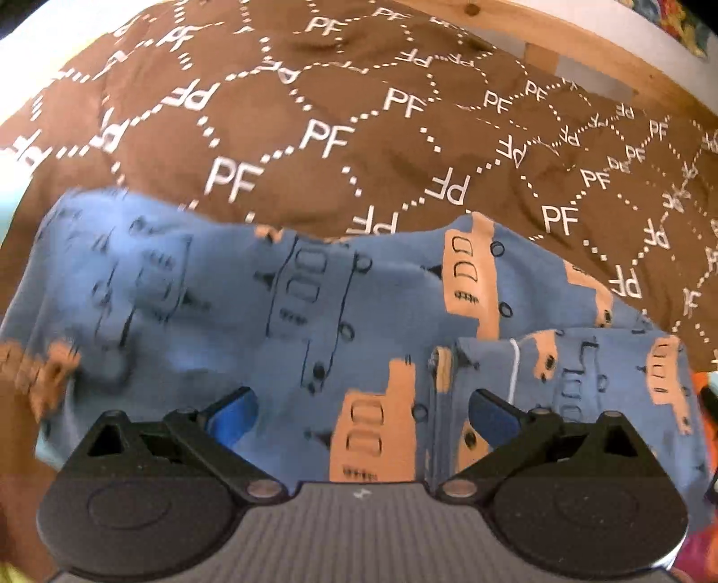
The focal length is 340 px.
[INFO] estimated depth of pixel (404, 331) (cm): 18
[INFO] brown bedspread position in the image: (359, 134)
